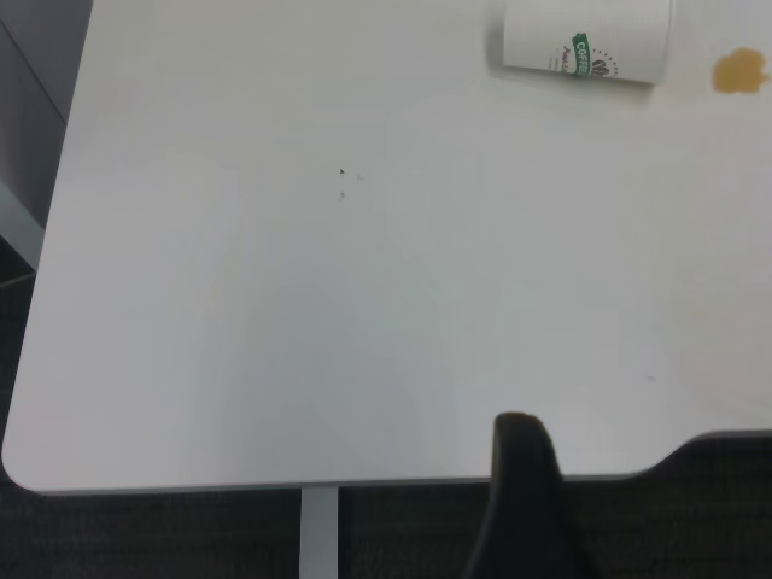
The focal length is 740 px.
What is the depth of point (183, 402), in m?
0.49
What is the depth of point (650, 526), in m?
1.33
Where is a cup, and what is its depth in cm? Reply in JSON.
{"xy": [588, 40], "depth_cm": 55.2}
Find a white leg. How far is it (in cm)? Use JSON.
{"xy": [319, 531], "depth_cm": 136.8}
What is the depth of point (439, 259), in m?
0.53
